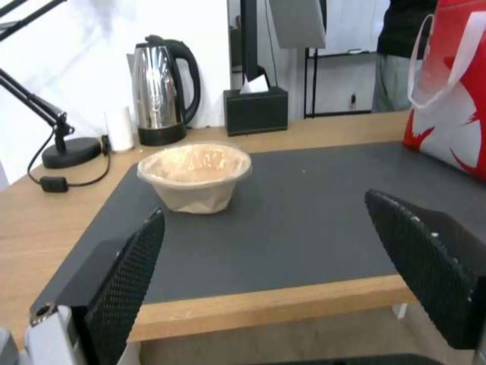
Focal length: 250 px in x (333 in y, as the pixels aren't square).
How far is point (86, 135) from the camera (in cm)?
87.1
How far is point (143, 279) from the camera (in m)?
0.100
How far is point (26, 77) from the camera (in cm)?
79.6
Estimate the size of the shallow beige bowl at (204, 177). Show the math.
True size: about 16.9 cm
Opposite edges: (139, 177), (243, 177)
Size in pixels = 243 - 139 = 104 px
